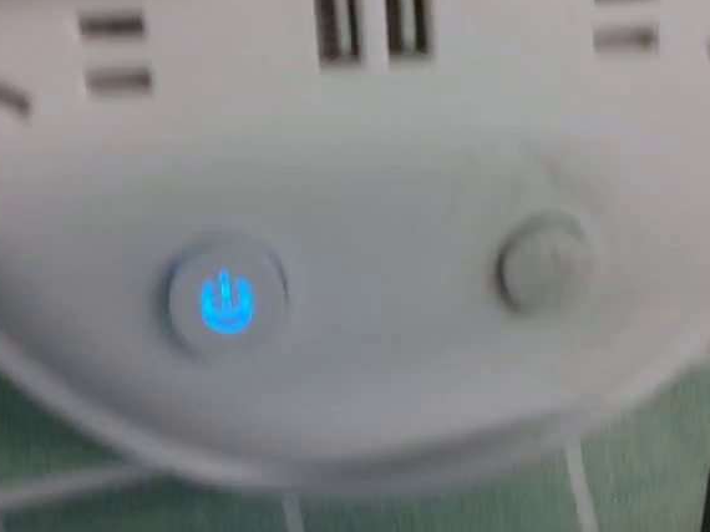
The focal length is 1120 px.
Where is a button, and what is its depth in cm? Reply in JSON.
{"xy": [226, 285], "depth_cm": 14.3}
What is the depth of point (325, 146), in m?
0.142
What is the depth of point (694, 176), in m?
0.150
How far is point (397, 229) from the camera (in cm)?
14.6
